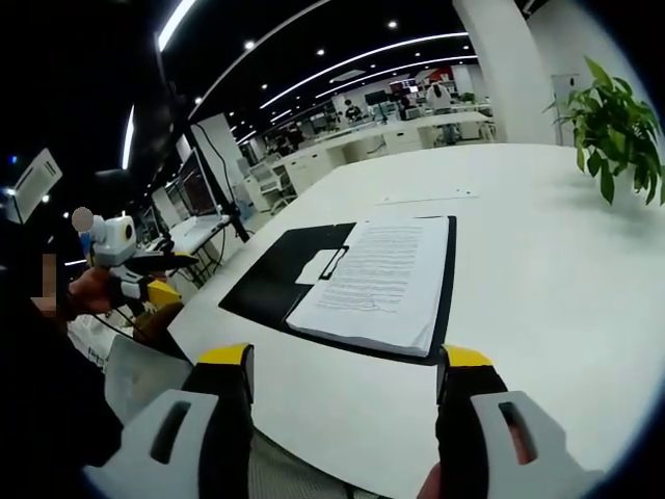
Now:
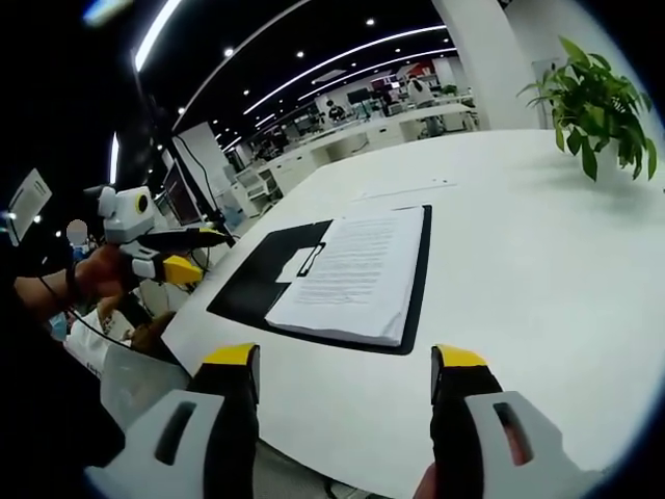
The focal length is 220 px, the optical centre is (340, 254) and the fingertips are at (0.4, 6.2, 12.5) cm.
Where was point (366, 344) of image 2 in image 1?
[394, 353]
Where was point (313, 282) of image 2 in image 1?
[337, 286]
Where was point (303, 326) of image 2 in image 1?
[328, 332]
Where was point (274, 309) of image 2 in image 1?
[295, 311]
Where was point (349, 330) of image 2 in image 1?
[377, 338]
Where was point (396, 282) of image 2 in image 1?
[424, 292]
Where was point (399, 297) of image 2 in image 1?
[428, 308]
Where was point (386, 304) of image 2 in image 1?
[415, 314]
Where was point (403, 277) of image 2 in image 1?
[431, 287]
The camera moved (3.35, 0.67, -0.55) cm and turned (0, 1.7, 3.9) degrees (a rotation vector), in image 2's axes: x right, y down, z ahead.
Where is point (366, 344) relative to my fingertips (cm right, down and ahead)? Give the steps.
In image 1: (394, 353)
Lens distortion: too large to triangulate
Estimated depth ≈ 24.6 cm
Right of the camera ≈ 3.0 cm
Down from the camera ≈ 10.8 cm
Offset = (right, down, depth) − fingertips = (3.0, 10.8, 24.6) − (0.4, 6.2, 12.5) = (2.6, 4.6, 12.1) cm
Between the fingers? no
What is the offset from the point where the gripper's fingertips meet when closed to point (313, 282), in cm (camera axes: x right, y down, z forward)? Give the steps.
In image 1: (337, 286)
Lens distortion: small
Without the rotation = (337, 286) rotated by (0, -1.7, -3.9) degrees = (333, 286)
Disparity in x = 333 − 313 = 20 px
Pixels from centre = 333 − 340 = -7 px
Depth = (focal length × move right − pixels from centre × move ahead) ÷ disparity = (220 × 3.35 − (-7) × (-0.55)) ÷ 20 = (737 − 3.85) ÷ 20 = 733.15 ÷ 20 = 36.7 cm
Right of the camera = (x − centre x) × depth ÷ focal length = (313 − 340) × 36.7 ÷ 220 = -4.5 cm
Down from the camera = (y − centre y) × depth ÷ focal length = (282 − 254) × 36.7 ÷ 220 = 4.7 cm
Offset = (right, down, depth) − fingertips = (-4.5, 4.7, 36.7) − (0.4, 6.2, 12.5) = (-4.9, -1.5, 24.2) cm
Between the fingers? no
